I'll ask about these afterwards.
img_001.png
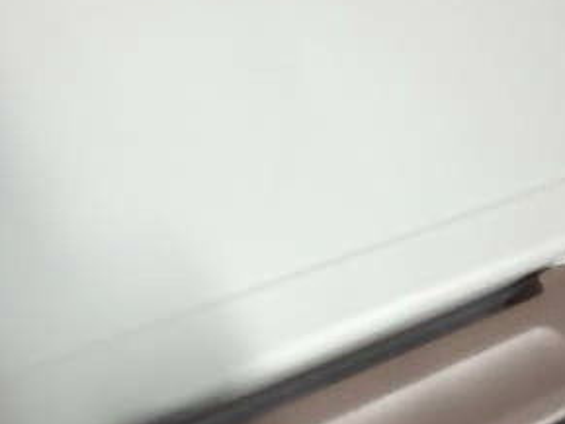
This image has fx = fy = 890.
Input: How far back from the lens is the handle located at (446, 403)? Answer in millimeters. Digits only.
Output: 153
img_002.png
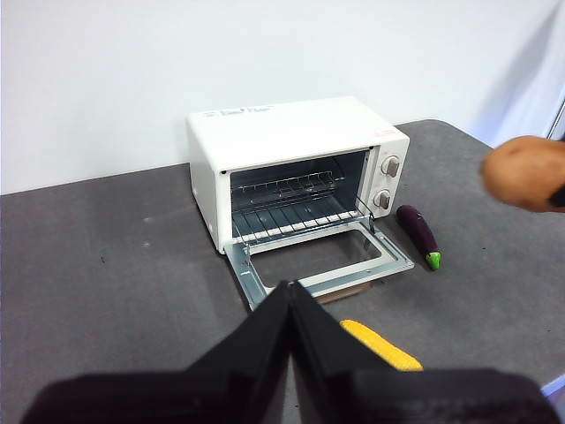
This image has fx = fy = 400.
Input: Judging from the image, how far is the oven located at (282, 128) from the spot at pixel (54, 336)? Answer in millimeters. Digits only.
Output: 477
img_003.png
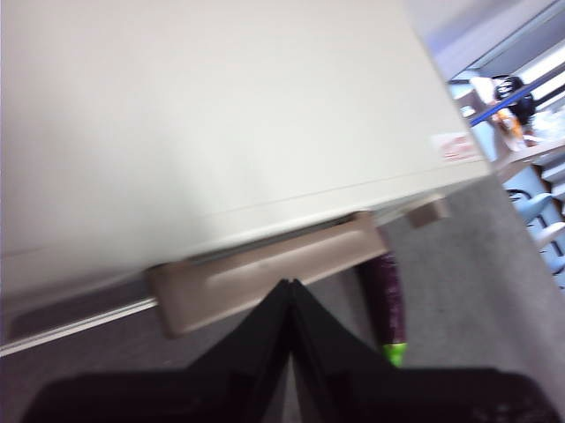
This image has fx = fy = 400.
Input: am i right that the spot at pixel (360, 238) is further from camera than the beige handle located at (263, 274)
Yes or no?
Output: Yes
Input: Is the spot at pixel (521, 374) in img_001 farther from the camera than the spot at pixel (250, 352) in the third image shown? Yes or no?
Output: Yes
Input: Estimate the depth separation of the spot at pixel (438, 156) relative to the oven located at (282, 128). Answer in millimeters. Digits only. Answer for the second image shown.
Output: 387
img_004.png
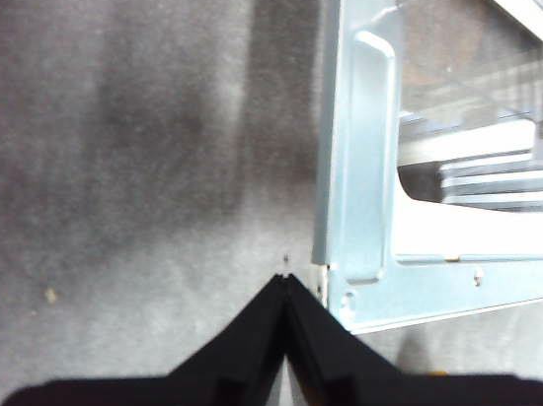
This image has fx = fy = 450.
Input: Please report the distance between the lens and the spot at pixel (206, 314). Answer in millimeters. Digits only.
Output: 159
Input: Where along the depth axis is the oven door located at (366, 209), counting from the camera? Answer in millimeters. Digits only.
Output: 125
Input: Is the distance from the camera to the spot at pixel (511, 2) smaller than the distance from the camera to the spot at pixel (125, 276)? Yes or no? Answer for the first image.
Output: No
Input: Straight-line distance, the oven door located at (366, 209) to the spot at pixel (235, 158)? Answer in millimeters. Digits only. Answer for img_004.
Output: 57
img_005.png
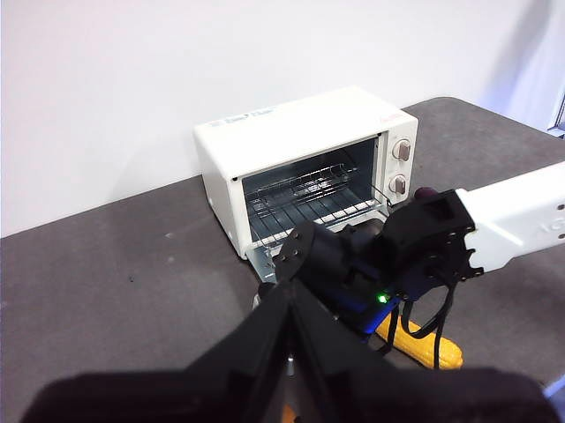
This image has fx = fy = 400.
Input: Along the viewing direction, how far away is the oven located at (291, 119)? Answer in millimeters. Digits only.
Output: 726
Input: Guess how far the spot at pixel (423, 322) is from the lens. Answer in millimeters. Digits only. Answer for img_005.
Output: 611
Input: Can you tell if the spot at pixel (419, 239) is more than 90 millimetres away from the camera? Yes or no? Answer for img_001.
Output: Yes
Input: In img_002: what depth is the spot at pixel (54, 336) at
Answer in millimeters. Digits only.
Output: 581
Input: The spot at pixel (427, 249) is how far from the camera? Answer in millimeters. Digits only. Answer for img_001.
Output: 150
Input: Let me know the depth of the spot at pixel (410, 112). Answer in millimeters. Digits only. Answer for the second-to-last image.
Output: 222
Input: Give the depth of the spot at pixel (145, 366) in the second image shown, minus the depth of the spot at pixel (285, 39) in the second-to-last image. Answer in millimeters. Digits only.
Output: 383
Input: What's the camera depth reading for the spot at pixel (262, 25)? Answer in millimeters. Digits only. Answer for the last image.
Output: 883
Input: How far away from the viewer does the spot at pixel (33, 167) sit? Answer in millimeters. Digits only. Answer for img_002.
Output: 828
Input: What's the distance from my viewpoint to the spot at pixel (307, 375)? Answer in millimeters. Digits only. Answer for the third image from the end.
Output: 92
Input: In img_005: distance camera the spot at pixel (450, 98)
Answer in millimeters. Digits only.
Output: 1239
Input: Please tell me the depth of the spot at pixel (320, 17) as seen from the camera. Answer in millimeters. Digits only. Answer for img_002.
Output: 923
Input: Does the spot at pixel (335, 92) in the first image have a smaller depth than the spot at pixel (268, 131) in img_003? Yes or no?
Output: Yes
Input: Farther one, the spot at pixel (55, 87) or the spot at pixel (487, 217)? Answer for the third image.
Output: spot at pixel (487, 217)
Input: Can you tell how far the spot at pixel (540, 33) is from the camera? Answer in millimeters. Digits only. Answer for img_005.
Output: 1365
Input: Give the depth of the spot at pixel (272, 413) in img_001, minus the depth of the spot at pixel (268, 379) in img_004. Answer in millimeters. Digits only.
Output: 45
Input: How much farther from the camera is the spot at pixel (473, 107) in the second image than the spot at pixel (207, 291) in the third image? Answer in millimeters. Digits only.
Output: 1207
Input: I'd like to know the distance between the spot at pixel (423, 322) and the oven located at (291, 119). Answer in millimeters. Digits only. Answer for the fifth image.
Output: 407
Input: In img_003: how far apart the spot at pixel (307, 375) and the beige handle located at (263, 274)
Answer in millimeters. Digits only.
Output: 88
